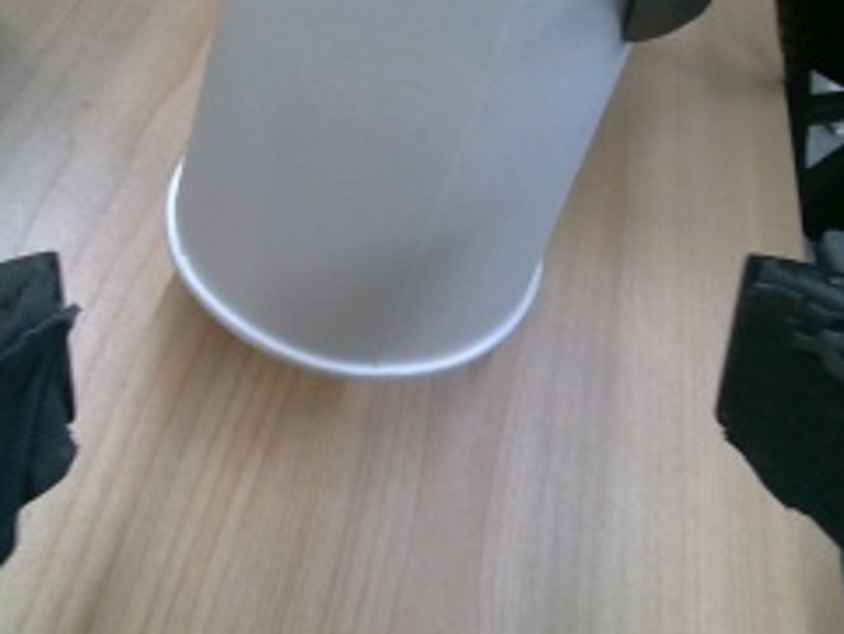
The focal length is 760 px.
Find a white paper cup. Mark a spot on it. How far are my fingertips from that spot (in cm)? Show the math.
Where the fingertips would meet: pixel (386, 294), depth ≈ 11.2 cm
White paper cup: pixel (418, 50), depth ≈ 11.8 cm
Forward = object depth - fingertip depth = 11.8 - 11.2 = 0.6 cm
Right of the fingertips ≈ 0.6 cm
Down from the fingertips ≈ -3.7 cm
Distance = sqrt(forward^2 + right^2 + down^2) = sqrt(0.6^2 + 0.6^2 + (-3.7)^2) = 3.8 cm
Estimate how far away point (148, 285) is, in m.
0.20
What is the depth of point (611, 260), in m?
0.26
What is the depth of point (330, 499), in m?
0.19
